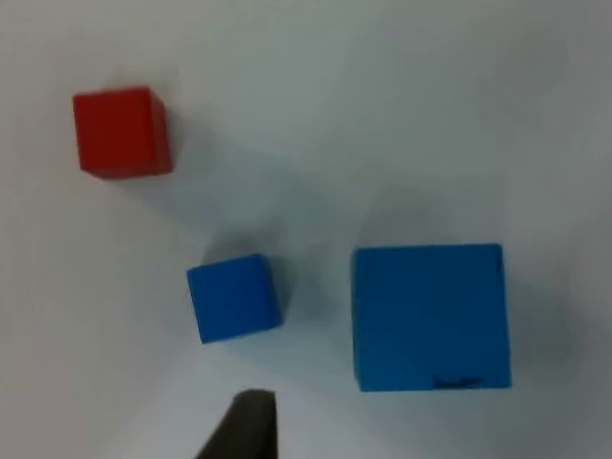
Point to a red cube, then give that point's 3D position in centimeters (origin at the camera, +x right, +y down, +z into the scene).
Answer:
[121, 131], at (-7.0, -3.7, 27.0)

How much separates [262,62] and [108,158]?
0.258ft

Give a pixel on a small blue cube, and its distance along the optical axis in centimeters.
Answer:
(234, 296), 26.0 centimeters

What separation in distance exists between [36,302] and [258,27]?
0.147 metres

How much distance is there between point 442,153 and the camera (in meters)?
0.297

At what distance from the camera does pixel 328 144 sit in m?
0.297

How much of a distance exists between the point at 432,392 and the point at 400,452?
2.7 cm

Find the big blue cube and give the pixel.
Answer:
(432, 316)

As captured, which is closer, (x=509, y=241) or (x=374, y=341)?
(x=374, y=341)

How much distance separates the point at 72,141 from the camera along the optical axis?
11.75 inches

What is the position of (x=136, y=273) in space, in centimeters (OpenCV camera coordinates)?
(-6.9, 1.8, 29.1)

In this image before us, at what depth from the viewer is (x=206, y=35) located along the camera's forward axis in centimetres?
30.5

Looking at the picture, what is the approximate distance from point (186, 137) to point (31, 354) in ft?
0.355

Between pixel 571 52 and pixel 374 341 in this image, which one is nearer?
pixel 374 341

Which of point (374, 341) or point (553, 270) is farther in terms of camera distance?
point (553, 270)

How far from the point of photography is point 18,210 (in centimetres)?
29.4

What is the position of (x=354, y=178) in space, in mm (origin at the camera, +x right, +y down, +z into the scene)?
(20, -21, 295)

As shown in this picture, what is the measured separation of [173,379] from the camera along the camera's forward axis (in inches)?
11.21

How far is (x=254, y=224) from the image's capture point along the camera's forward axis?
29.3cm

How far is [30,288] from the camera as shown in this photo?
290mm
